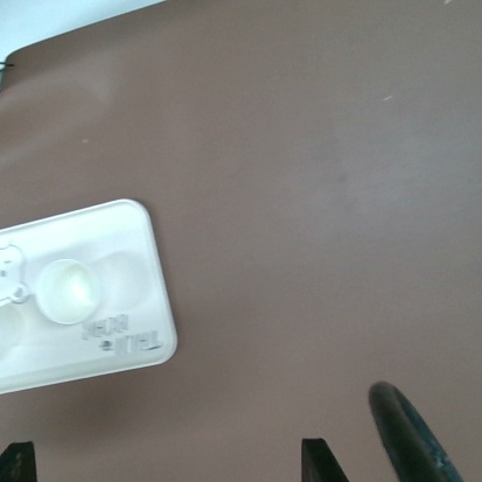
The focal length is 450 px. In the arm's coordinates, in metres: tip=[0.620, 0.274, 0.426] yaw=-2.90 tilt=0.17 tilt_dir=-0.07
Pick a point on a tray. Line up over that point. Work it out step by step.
Tray: pixel (144, 339)
Spot straight below the gripper: (238, 306)
Offset right in the picture ≈ -0.125 m
Offset up in the picture ≈ -0.043 m
Picture right, in the arm's axes = (cos(yaw), sin(yaw)) = (cos(-2.90), sin(-2.90)) = (-0.971, -0.239)
Picture up, in the arm's axes = (-sin(yaw), cos(yaw)) = (0.239, -0.971)
Move = offset right × picture right + offset up × picture up = -0.125 × (-0.971, -0.239) + (-0.043) × (0.239, -0.971) = (0.111, 0.072) m
Goal = tip + move = (0.620, 0.274) + (0.111, 0.072) = (0.731, 0.346) m
Distance to move = √(0.111² + 0.072²) = 0.132 m
Lined up before moving (within 0.02 m)? 0.132 ≥ 0.02, so no
